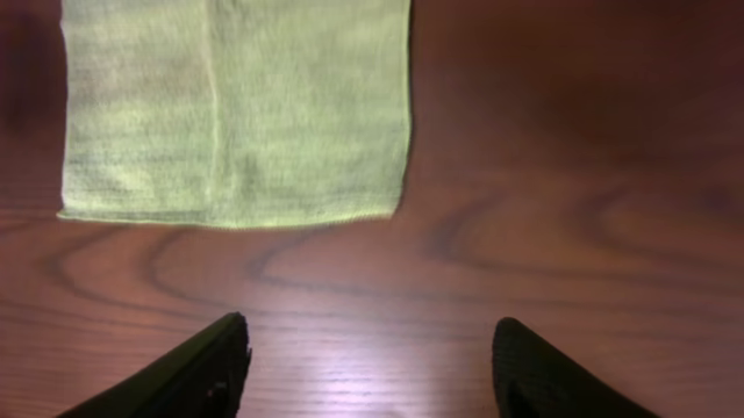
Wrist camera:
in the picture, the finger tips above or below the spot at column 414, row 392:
above
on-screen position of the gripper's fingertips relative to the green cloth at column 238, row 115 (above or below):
below
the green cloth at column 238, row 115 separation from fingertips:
0.235 metres
